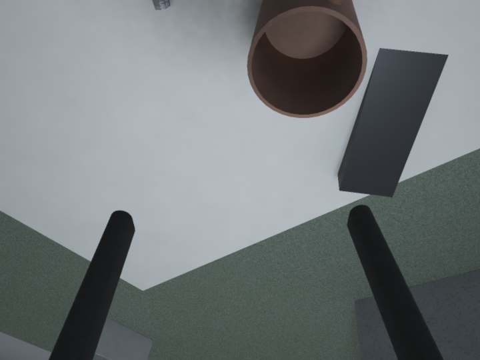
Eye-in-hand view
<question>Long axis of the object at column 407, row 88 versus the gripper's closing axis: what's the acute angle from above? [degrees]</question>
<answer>86 deg.</answer>
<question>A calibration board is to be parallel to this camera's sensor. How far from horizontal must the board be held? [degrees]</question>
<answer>45 deg.</answer>
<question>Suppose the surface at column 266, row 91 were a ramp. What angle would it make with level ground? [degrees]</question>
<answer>90 deg.</answer>
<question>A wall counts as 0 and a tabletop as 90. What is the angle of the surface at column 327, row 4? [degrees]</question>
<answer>1 deg.</answer>
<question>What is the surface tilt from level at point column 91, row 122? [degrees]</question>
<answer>0 deg.</answer>
